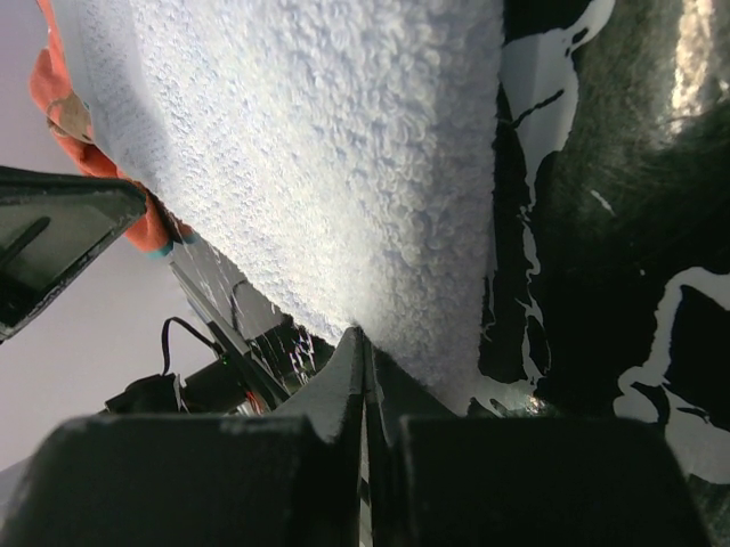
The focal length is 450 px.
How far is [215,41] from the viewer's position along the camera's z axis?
11.9cm

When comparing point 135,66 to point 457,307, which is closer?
point 457,307

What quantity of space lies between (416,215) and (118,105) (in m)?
0.184

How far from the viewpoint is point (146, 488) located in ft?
0.101

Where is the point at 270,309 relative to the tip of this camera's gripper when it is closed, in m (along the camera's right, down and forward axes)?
(-0.060, 0.000, 0.133)

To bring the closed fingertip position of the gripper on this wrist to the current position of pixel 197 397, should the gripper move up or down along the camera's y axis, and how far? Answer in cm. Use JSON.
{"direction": "down", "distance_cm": 11.7}

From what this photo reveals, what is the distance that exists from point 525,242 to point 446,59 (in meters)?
0.035

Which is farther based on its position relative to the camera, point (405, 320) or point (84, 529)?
point (405, 320)

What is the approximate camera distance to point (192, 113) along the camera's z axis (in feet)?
0.504

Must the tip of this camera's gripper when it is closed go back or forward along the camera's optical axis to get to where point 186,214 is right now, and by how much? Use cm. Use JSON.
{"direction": "forward", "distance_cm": 5.5}

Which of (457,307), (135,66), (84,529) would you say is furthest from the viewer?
(135,66)

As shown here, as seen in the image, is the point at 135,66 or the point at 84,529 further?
the point at 135,66

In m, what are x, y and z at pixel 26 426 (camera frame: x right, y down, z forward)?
(-0.552, 0.239, 0.711)

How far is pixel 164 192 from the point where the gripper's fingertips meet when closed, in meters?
0.127

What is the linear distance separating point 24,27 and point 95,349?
46.8 cm

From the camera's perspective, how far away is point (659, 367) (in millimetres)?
71

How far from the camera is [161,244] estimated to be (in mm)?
530

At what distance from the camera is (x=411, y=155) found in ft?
0.259

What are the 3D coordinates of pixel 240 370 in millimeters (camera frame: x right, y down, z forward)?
(-153, 109, 526)

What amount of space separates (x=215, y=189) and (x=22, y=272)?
99 mm

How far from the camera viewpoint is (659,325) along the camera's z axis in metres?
0.067

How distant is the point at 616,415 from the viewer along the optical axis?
83 millimetres

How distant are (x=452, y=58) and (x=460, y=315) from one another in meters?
0.052

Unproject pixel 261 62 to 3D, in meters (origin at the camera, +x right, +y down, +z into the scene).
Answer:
(-0.025, -0.051, 0.105)

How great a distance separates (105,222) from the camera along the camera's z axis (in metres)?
0.190

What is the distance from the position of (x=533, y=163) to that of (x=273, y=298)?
0.414 feet

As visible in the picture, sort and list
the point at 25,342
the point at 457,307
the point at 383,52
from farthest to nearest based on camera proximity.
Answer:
the point at 25,342 > the point at 457,307 > the point at 383,52
